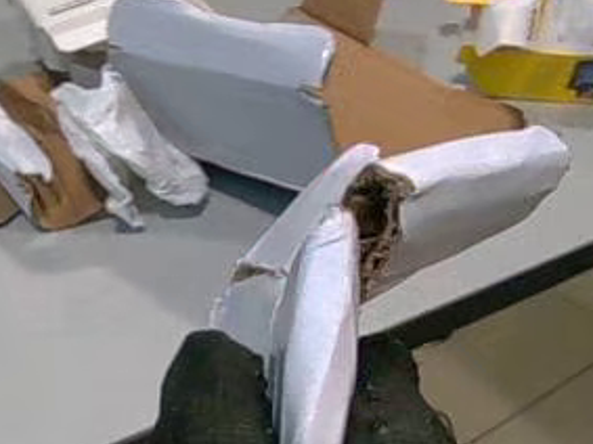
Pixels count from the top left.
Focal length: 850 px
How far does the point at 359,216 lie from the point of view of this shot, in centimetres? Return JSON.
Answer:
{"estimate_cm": 8.2}
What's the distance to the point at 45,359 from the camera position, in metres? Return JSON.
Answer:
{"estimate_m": 0.249}
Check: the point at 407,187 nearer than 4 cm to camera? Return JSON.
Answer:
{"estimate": false}
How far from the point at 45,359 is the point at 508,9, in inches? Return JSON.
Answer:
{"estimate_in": 11.7}
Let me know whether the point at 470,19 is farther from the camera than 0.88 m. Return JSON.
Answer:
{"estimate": false}
